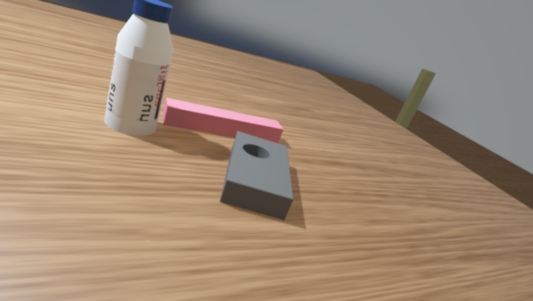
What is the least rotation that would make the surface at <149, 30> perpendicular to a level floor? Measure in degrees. 24
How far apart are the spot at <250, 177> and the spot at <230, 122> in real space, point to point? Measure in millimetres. 117
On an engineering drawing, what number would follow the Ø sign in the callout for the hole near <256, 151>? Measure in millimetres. 26
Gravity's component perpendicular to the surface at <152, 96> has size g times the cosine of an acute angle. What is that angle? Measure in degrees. 90
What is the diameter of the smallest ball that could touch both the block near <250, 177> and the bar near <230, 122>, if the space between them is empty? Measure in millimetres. 29
